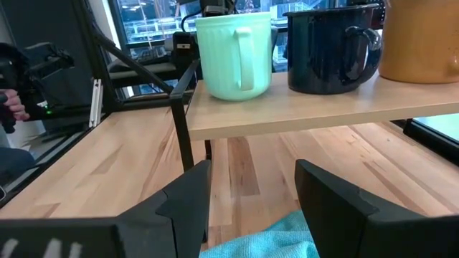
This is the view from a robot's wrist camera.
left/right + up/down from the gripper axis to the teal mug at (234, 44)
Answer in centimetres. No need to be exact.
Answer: Left 1 cm and up 5 cm
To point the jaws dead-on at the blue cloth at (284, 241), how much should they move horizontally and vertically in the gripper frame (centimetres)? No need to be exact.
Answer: Right 4 cm and down 13 cm
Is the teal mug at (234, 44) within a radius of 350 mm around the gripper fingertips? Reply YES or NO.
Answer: YES
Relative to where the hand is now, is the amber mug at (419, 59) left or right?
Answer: Right
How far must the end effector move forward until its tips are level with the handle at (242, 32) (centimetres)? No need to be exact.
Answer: 15 cm
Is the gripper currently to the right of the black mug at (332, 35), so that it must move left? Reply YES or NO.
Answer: NO
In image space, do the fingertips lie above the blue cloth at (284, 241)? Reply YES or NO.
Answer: YES
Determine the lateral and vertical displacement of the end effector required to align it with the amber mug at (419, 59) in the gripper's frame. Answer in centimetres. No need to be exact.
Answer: Right 20 cm and up 4 cm
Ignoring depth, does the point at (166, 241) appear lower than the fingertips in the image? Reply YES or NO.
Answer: YES
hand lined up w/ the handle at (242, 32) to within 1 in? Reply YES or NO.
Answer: NO
